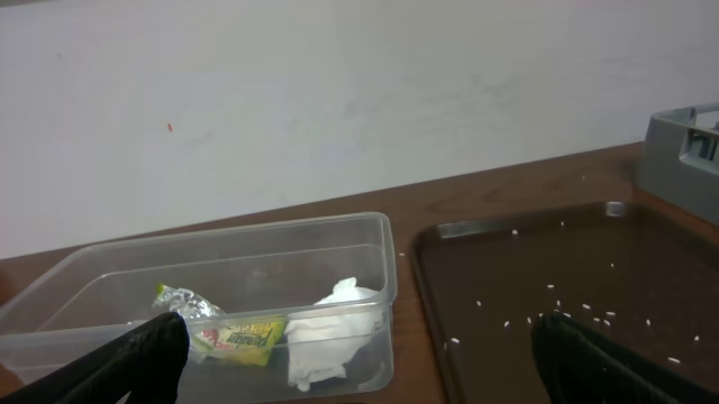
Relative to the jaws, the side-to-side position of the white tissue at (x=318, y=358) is 1.2 inches to the left.
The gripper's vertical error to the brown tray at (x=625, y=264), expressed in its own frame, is 5.9 inches down.
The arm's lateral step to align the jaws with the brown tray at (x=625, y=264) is 10.7 inches to the right.
